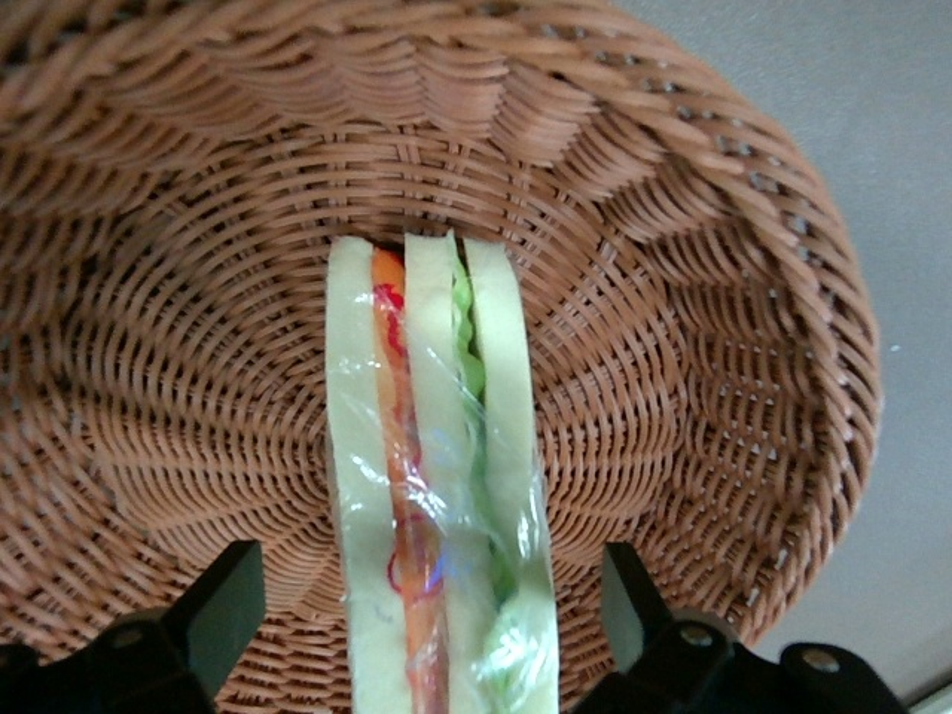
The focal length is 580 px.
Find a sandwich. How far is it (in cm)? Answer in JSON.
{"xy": [438, 482], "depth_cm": 13.7}
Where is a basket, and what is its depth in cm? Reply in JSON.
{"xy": [194, 148], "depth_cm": 14.9}
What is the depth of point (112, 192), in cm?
15.2
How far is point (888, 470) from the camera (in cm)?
24.9
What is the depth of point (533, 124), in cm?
13.7
